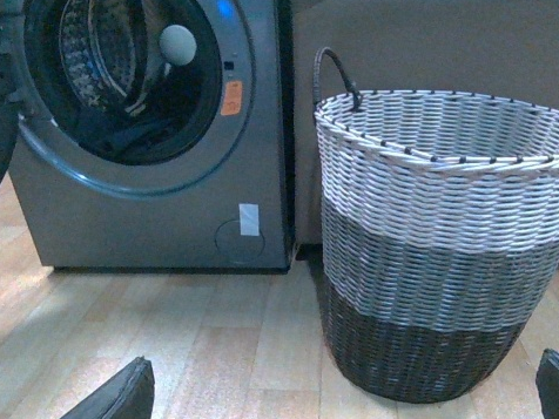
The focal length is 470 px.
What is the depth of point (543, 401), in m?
0.099
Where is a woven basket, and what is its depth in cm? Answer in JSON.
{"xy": [457, 193], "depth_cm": 57.0}
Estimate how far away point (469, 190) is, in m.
0.565
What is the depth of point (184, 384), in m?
0.836
